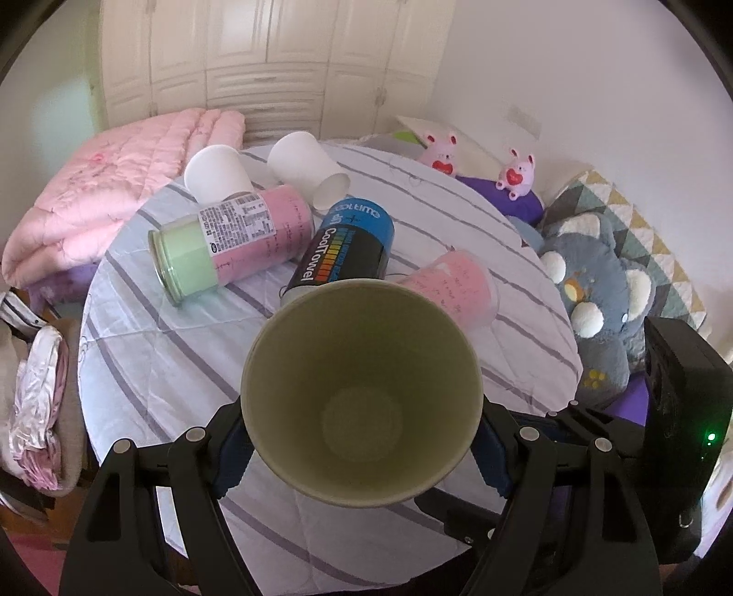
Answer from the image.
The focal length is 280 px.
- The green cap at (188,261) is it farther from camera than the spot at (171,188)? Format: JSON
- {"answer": false}
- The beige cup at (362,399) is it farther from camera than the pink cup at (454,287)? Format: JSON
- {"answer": false}
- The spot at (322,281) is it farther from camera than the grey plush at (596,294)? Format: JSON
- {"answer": false}
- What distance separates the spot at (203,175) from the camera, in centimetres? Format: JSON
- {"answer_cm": 23.8}
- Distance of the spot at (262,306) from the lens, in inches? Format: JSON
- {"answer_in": 8.6}
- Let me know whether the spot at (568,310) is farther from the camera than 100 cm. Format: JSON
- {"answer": false}
